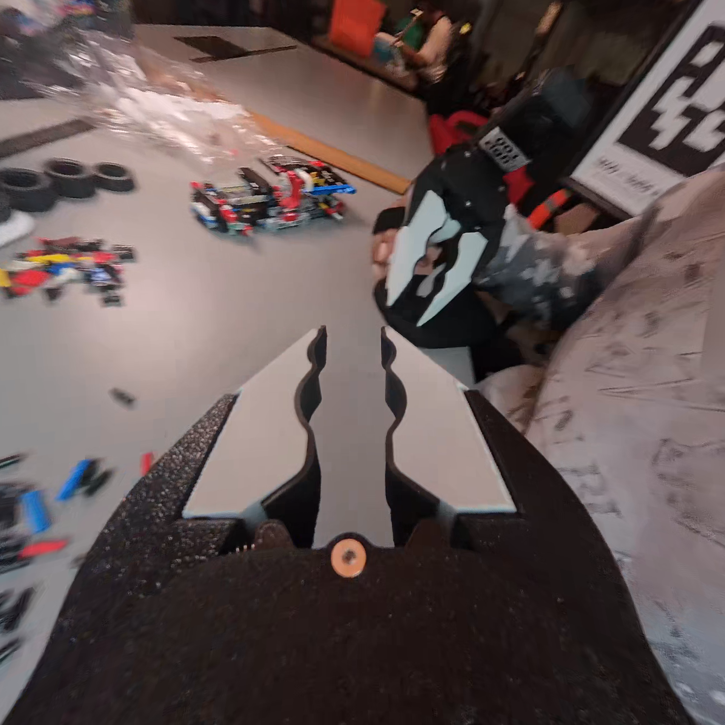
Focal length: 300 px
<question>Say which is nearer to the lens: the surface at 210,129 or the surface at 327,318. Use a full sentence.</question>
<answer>The nearer to the camera, of the surface at 210,129 and the surface at 327,318, is the surface at 327,318.</answer>
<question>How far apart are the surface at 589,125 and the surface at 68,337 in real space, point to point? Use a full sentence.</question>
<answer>The distance separating the surface at 589,125 and the surface at 68,337 is roughly 125.0 centimeters.</answer>
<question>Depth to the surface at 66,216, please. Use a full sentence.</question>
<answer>From the lens, the surface at 66,216 is about 31.4 centimeters away.</answer>
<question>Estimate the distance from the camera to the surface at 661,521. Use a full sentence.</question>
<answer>The z-distance from the camera to the surface at 661,521 is 16.9 centimeters.</answer>
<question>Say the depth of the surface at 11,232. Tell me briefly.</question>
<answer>The scene depth at the surface at 11,232 is 27.6 centimeters.</answer>
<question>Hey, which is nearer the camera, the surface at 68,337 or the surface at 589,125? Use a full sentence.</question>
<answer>Of the surface at 68,337 and the surface at 589,125, the camera is closer to the surface at 68,337.</answer>
